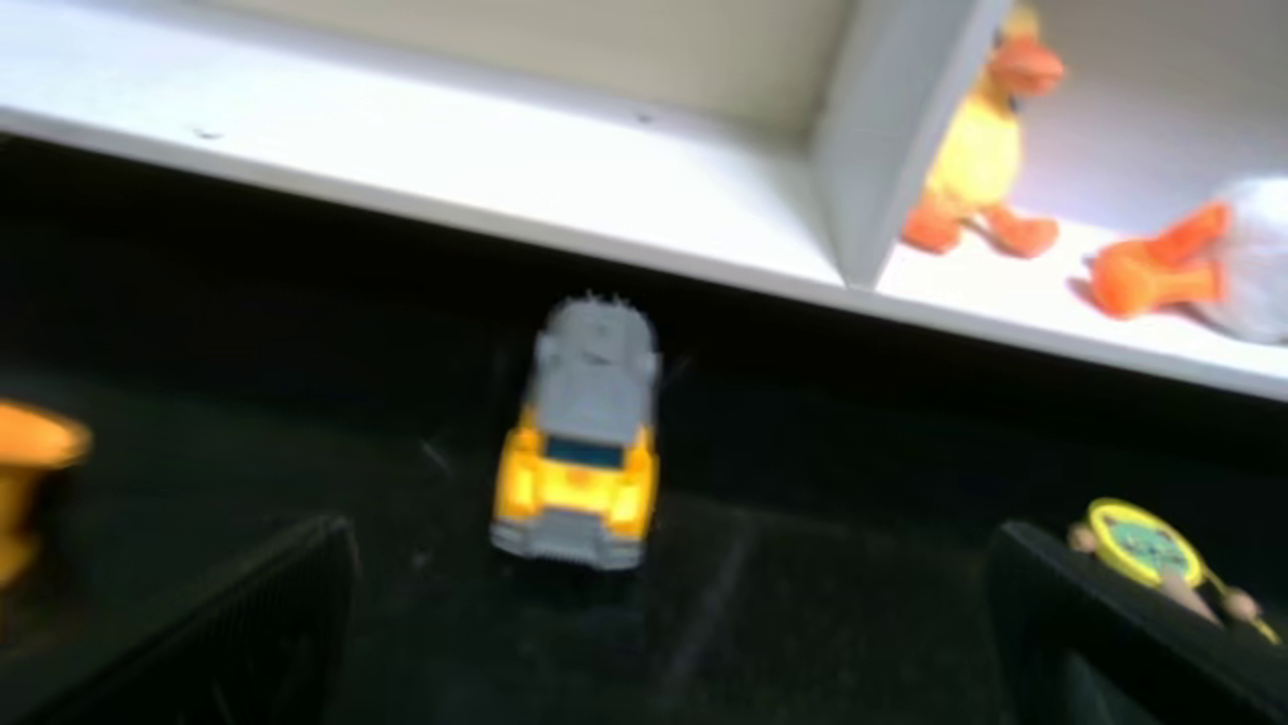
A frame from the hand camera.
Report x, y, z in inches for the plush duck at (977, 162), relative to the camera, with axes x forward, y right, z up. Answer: 13.7, 7.3, 4.3
